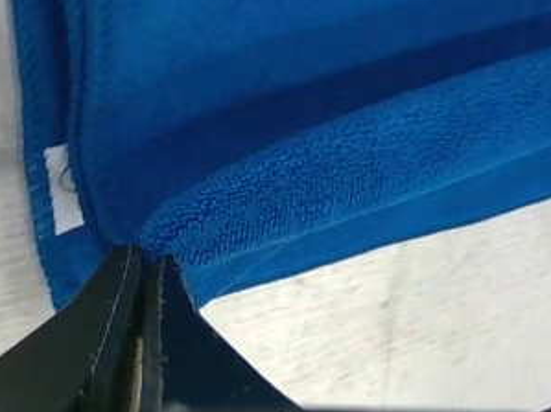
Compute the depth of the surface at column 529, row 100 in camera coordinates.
20.6 centimeters

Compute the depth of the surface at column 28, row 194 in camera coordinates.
18.2 centimeters

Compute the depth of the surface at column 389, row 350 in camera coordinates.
30.0 centimeters

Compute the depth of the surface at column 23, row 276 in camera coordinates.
19.3 centimeters

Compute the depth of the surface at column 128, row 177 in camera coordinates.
18.1 centimeters

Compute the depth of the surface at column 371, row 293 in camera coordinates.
27.7 centimeters

